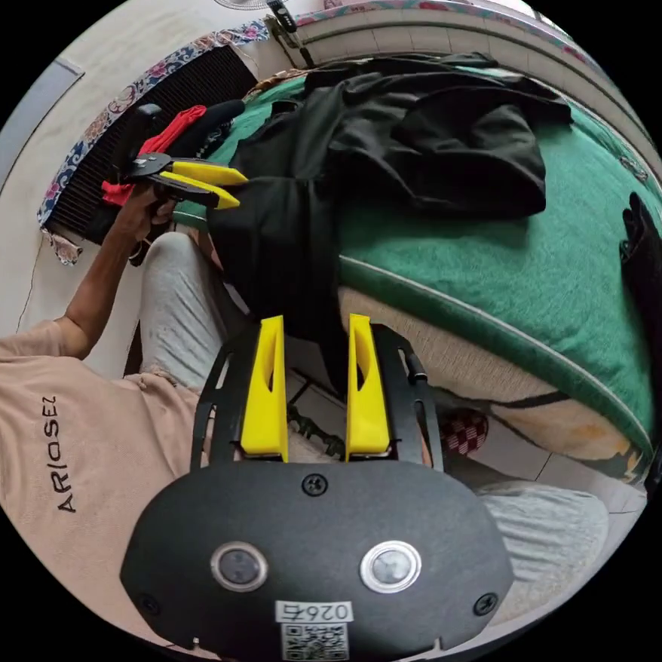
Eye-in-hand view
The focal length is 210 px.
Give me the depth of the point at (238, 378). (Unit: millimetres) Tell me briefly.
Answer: Somewhere near 80 millimeters.
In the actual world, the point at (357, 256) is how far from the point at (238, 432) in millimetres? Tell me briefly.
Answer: approx 176 millimeters
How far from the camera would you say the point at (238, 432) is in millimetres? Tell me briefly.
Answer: The point at (238, 432) sits about 63 millimeters away.
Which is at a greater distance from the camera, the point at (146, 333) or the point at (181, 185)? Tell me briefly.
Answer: The point at (146, 333) sits farther back.
